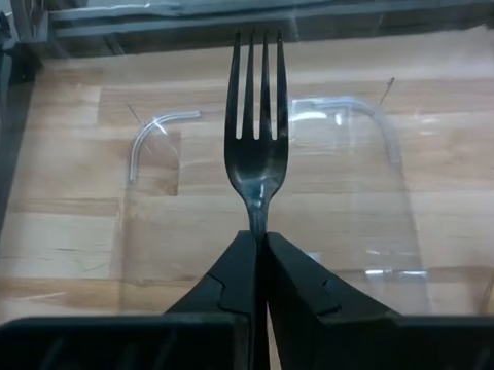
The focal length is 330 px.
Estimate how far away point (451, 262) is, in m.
0.15
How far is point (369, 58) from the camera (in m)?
0.19
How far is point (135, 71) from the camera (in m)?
0.21
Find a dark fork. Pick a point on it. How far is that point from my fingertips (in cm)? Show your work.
Where the fingertips would meet: at (260, 246), depth: about 11.0 cm
Dark fork: at (254, 155), depth: about 11.3 cm
Ahead = object depth - fingertip depth = 11.3 - 11.0 = 0.3 cm
Right of the fingertips: about -0.2 cm
Down from the fingertips: about -3.0 cm
Distance = sqrt(ahead^2 + right^2 + down^2) = sqrt(0.3^2 + (-0.2)^2 + (-3.0)^2) = 3.0 cm
